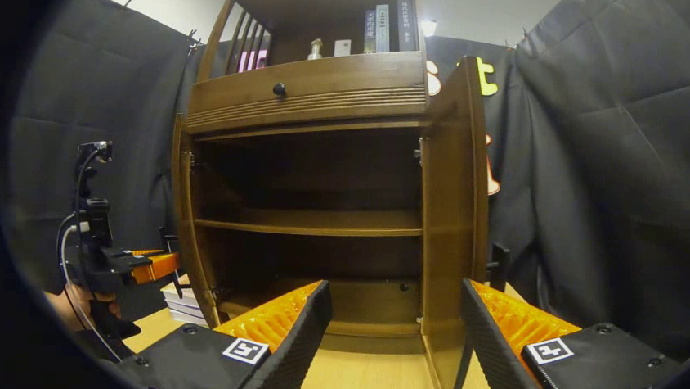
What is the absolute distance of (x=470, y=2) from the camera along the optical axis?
1098 mm

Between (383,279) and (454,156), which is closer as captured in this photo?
(454,156)

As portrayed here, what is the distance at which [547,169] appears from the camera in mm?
857

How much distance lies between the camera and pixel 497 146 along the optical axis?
111.0 cm

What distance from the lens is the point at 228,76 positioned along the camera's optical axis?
1.678ft

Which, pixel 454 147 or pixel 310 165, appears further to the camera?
pixel 310 165

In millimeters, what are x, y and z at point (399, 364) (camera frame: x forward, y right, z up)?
(505, 102, -473)

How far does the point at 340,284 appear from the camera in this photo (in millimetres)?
853

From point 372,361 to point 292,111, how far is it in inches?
26.13

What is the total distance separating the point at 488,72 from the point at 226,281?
1631 mm

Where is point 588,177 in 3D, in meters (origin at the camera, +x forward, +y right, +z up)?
(0.602, 0.809, 0.046)

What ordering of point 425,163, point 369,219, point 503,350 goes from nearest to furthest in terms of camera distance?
point 503,350, point 425,163, point 369,219

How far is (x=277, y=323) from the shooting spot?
0.106m

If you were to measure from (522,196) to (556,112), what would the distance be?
1.590 feet

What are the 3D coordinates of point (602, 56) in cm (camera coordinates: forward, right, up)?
(39.8, 77.0, 47.9)

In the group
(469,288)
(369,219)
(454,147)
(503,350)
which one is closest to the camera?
(503,350)

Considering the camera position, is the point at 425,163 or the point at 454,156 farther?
the point at 425,163

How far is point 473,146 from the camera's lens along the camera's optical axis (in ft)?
0.539

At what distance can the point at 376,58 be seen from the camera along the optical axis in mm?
443

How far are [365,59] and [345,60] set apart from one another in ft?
0.135

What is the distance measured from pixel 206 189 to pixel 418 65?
0.605m

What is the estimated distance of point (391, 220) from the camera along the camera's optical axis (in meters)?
0.541

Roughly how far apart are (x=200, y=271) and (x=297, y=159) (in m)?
0.512
